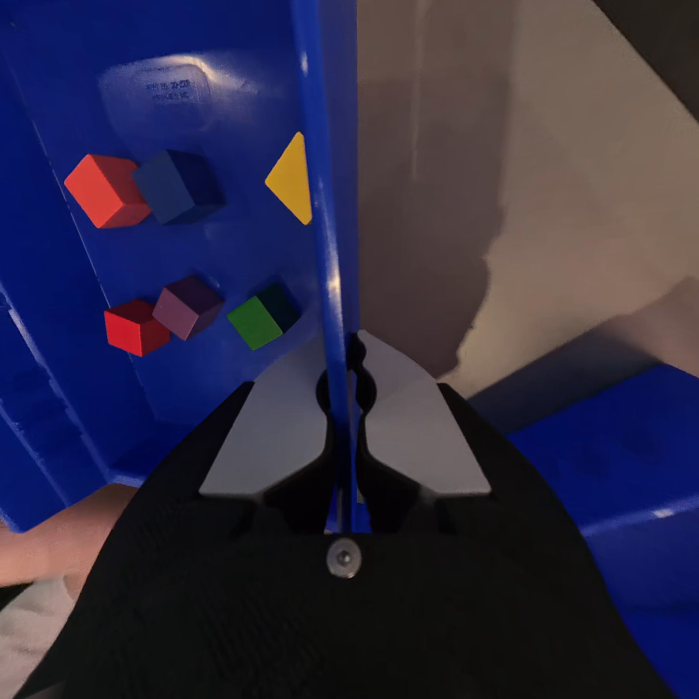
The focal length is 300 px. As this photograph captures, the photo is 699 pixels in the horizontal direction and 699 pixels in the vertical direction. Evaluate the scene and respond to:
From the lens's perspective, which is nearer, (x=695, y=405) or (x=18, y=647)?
(x=695, y=405)

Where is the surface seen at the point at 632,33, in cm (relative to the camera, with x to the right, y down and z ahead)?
(13.4, -15.0, 14.2)

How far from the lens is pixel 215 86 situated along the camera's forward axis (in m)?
0.137

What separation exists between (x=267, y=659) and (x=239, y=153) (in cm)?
17.9

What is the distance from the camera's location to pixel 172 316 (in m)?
0.171

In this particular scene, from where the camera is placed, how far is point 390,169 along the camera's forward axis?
0.194 m

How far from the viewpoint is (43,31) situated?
5.58 inches

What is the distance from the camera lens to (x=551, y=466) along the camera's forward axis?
0.556 ft

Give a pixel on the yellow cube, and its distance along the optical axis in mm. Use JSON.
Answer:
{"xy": [292, 178], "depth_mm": 125}

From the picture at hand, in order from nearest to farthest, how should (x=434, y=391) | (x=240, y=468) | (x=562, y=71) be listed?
(x=240, y=468) < (x=434, y=391) < (x=562, y=71)

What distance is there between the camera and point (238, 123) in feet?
0.463

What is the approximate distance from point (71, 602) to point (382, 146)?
562mm

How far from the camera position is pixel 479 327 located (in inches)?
8.25

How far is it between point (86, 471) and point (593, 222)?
36.2 cm

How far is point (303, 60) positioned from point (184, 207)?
109 mm

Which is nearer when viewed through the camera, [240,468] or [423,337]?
[240,468]

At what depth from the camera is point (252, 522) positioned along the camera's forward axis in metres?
0.059

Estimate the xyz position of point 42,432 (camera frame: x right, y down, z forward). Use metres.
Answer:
(-0.191, 0.052, 0.184)
